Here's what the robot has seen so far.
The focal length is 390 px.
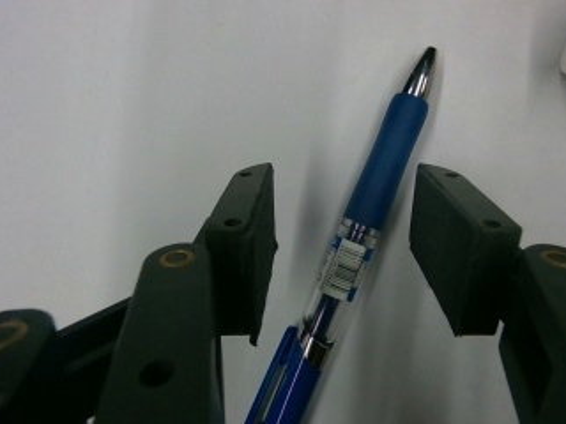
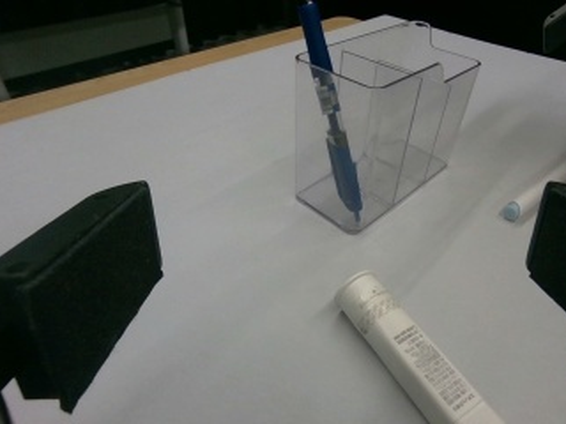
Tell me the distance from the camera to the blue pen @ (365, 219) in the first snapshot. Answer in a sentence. Its depth is about 0.109 m.
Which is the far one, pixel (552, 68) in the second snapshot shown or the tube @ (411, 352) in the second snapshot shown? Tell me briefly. Pixel (552, 68) in the second snapshot shown.
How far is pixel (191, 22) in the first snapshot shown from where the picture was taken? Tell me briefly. 0.133 m.
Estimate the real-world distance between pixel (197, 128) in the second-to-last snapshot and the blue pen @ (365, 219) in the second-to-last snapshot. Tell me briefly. ~0.065 m
